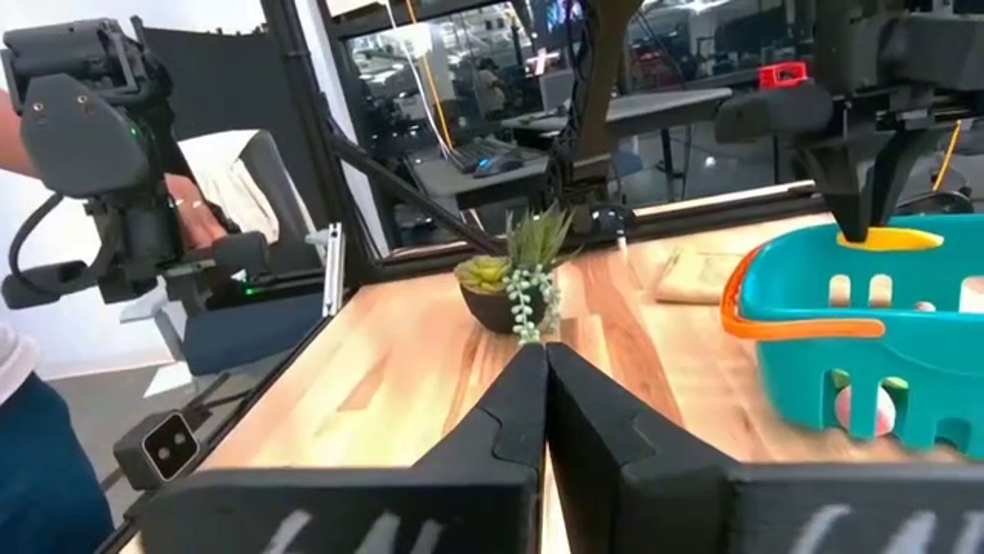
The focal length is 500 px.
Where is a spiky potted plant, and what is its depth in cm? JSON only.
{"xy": [511, 291], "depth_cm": 51.2}
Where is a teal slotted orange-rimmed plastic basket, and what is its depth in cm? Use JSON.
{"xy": [910, 343], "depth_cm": 25.4}
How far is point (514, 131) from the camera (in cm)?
158.3
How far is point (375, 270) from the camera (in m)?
0.81
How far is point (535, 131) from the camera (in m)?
1.39
